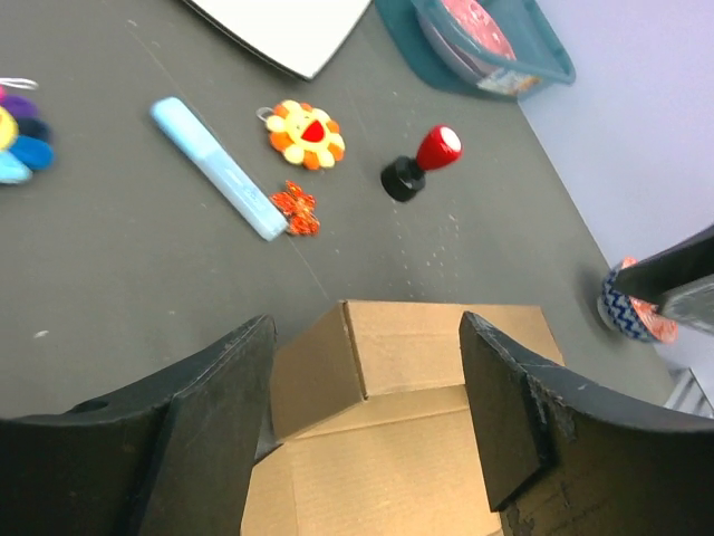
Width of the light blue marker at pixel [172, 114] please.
Approx. 2.1 centimetres.
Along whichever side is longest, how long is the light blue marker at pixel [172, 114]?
Approx. 12.0 centimetres.
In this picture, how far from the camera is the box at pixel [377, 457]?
Approx. 29.5 centimetres.
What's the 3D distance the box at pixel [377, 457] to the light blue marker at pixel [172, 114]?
Approx. 27.0 centimetres.
